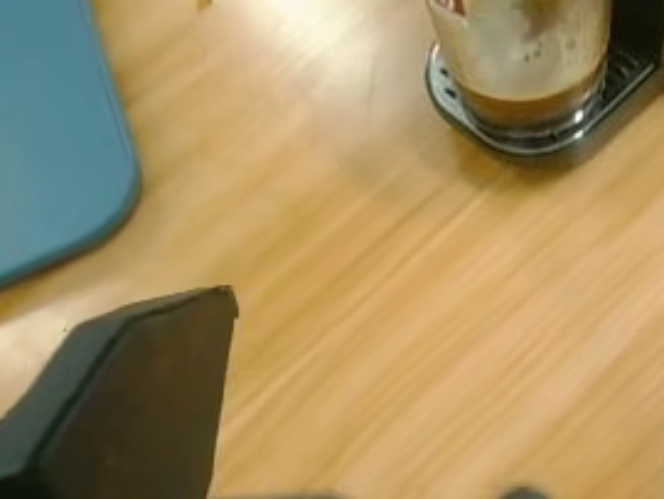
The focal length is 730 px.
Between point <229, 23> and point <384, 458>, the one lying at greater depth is point <229, 23>.
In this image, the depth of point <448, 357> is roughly 287 millimetres.
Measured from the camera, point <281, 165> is 357 millimetres away.
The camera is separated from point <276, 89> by 379 millimetres.
